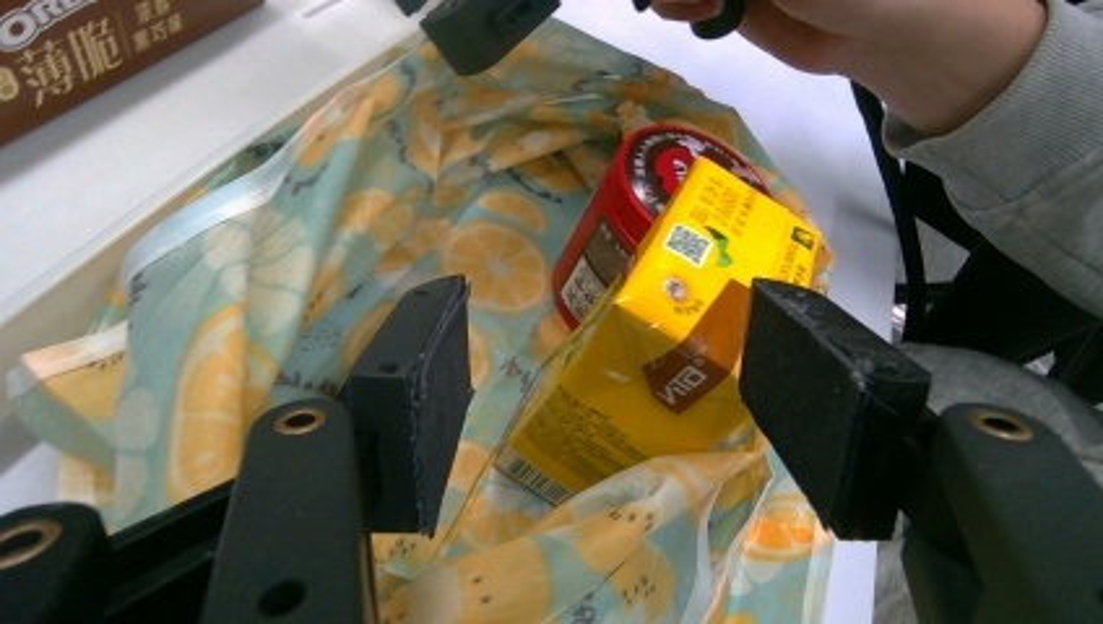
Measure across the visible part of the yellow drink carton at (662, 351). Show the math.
Physical size ≈ 3.6 cm
Endpoints: (597, 309), (740, 401)
Size in pixels = √((740 - 597)² + (401 - 309)²) = 170 px
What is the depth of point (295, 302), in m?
0.13
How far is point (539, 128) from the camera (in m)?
0.27
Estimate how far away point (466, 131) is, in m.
0.25
